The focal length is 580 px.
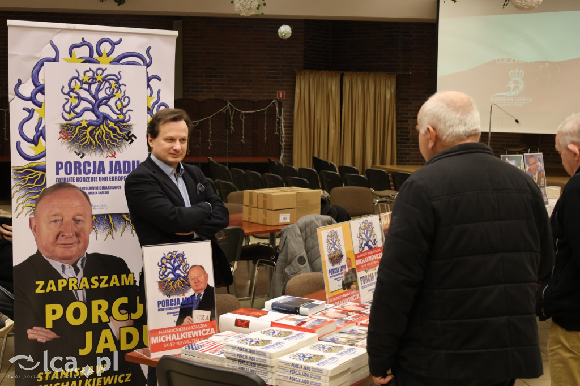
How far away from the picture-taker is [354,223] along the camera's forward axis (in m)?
2.79

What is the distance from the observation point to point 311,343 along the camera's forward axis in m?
2.11

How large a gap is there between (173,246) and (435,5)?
8.46 m

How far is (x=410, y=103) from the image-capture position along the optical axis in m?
12.8

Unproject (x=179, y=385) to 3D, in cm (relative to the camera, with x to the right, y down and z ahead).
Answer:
(-38, 66, 196)

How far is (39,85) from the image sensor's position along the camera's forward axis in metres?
2.89

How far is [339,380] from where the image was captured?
186 cm

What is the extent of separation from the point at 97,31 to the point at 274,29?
9.74 meters

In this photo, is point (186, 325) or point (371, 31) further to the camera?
point (371, 31)

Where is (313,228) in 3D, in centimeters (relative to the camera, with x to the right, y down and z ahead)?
(18, 26, 430)

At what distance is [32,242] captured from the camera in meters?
2.95

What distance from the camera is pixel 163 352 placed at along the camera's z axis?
2.26 metres

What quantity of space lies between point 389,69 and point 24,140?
35.6ft

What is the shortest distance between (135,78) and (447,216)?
2049 millimetres

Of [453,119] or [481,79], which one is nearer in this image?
[453,119]

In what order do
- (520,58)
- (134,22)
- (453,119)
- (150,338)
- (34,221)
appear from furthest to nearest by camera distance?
1. (134,22)
2. (520,58)
3. (34,221)
4. (150,338)
5. (453,119)

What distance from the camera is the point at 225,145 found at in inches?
480

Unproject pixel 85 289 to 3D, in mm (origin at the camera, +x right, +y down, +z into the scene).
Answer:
(-1084, 513, 3057)

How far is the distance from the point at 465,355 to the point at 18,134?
235cm

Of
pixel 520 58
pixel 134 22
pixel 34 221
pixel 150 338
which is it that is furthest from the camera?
pixel 134 22

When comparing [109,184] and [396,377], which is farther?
[109,184]

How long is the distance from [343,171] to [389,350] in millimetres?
7970

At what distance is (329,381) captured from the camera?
5.97 feet
